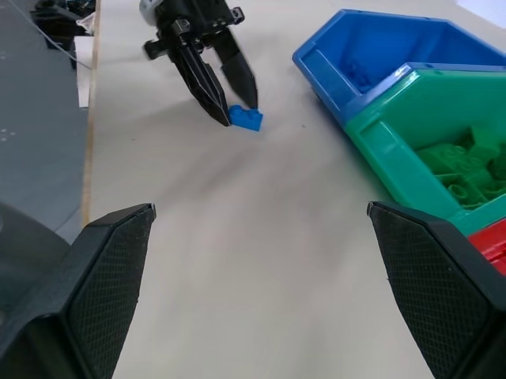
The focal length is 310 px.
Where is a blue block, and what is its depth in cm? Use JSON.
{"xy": [248, 118], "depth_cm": 27.0}
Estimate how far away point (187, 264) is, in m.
0.180
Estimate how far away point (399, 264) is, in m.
0.085
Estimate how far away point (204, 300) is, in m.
0.167
